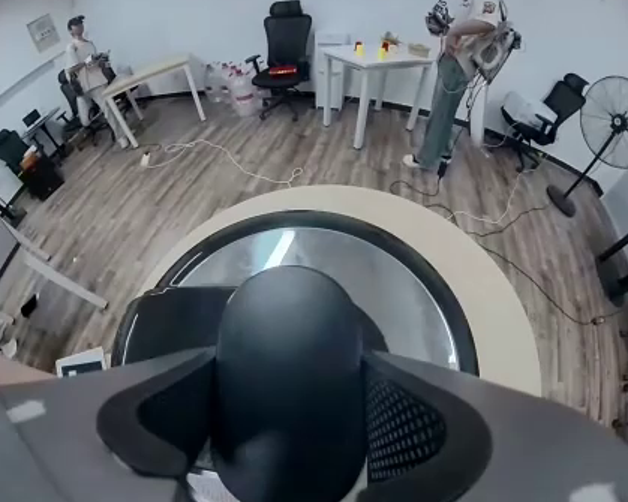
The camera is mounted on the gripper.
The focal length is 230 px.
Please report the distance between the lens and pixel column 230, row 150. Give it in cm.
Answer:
Approximately 203.4 cm
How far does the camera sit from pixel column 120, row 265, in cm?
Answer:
Approximately 135.4 cm
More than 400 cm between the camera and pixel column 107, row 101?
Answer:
No
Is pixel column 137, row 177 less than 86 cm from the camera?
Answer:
No
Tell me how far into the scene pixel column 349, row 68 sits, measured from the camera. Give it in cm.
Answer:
Approximately 218.9 cm
